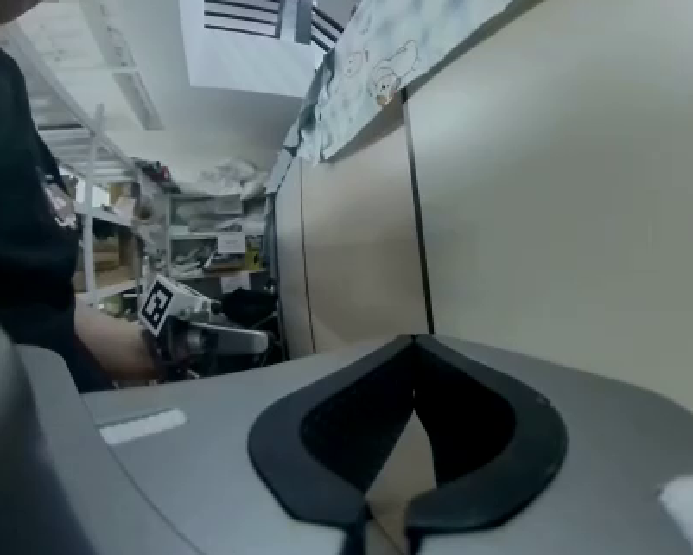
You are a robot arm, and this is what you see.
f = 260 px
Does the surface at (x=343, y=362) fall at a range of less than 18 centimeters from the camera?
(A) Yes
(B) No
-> A
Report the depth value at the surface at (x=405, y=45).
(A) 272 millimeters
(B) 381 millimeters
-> A
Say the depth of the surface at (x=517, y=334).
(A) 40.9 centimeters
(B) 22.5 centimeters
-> B
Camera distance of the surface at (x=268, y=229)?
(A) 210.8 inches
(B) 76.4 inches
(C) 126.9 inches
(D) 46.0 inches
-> B
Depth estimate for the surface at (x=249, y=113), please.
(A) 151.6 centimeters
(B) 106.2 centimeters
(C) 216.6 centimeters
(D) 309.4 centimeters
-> C
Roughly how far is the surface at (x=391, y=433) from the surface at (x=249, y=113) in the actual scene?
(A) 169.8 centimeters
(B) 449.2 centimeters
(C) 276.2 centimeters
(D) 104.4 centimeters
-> C
